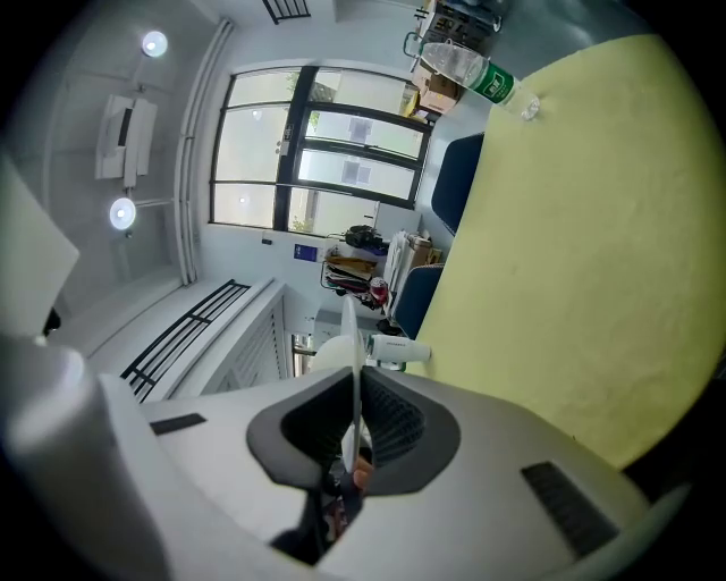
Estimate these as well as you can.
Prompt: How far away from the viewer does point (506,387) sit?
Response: 0.26 m from the camera.

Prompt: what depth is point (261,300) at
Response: It's about 2.83 m away.

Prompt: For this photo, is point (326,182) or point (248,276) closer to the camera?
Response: Point (326,182), by the look of it.

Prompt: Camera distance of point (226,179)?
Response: 2.80 m.

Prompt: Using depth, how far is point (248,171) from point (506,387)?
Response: Straight line: 4.49 m.

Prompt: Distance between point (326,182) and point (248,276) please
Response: The distance is about 2.63 m.

